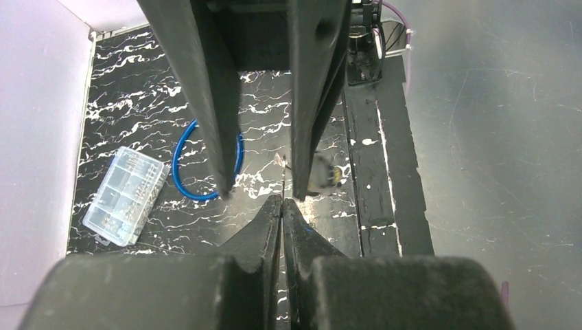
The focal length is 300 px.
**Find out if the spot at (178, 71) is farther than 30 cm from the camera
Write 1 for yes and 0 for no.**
0

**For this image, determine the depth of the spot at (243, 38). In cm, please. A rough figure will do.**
15

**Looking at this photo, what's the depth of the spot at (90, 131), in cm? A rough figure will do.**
80

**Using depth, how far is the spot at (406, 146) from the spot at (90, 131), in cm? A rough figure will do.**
80

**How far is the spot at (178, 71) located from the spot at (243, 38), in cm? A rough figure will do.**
4

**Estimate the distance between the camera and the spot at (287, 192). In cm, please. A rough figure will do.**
61

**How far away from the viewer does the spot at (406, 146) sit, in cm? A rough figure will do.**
57

